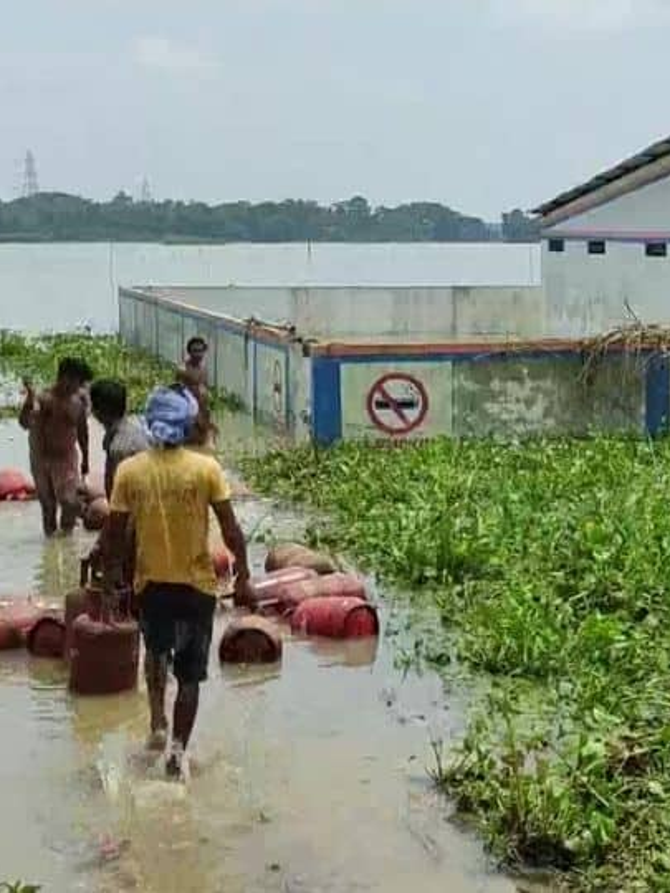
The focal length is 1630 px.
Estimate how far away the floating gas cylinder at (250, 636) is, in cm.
853.1
